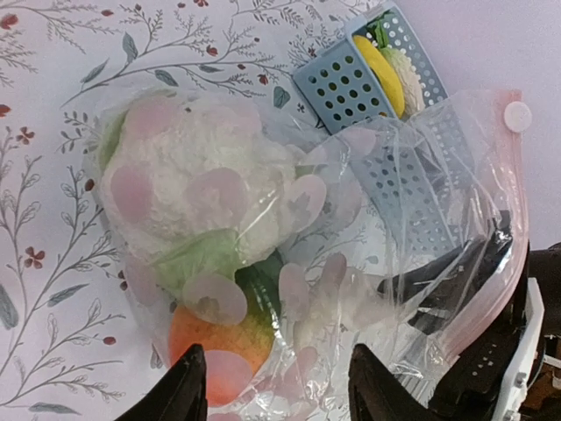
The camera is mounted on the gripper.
distance camera the point at [127, 281]
17 cm
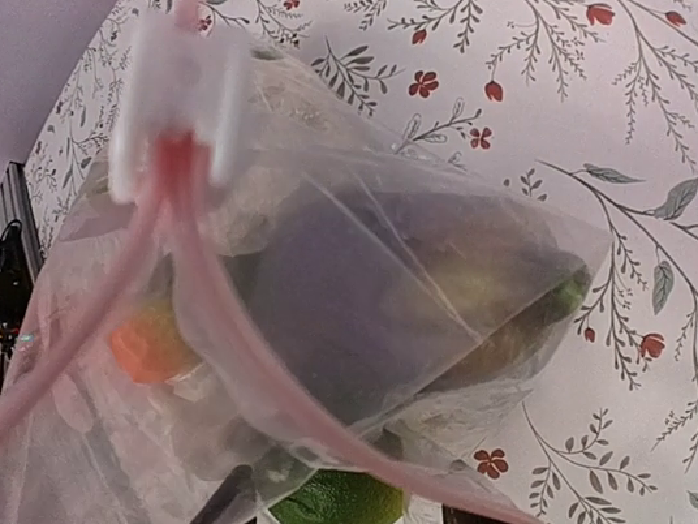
distance camera the point at [525, 438]
19 cm
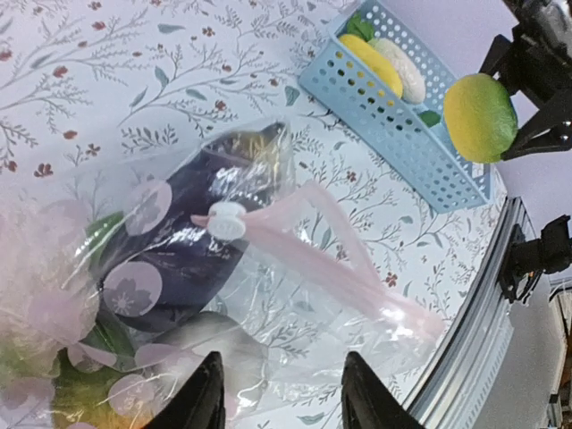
distance camera the point at [480, 117]
18 cm
